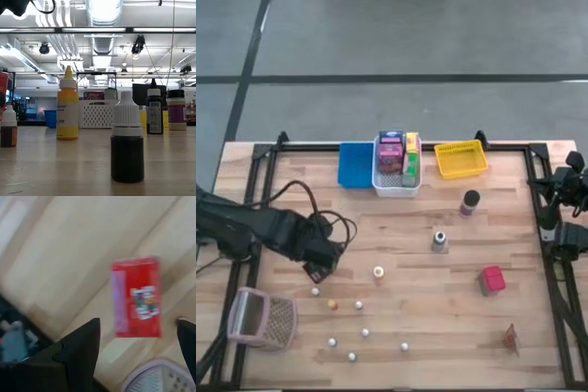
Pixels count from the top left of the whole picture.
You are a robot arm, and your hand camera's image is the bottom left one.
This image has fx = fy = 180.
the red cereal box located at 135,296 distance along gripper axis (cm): 4.0
